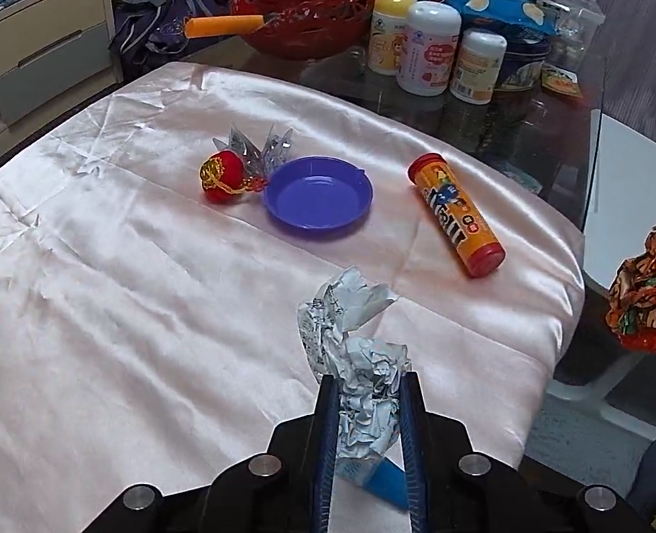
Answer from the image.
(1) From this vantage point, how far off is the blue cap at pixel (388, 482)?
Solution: About 6.5 inches.
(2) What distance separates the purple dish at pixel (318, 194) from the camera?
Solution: About 12.1 inches.
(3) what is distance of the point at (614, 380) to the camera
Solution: About 20.4 inches.
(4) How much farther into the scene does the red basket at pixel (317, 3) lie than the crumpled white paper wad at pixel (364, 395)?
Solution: About 10.5 inches.
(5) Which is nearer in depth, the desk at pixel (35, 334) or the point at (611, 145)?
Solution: The desk at pixel (35, 334).
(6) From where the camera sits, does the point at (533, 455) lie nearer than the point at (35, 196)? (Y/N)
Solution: N.
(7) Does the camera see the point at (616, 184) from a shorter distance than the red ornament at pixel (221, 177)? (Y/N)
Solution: N.
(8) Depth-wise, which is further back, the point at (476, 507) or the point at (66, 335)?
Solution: The point at (66, 335).
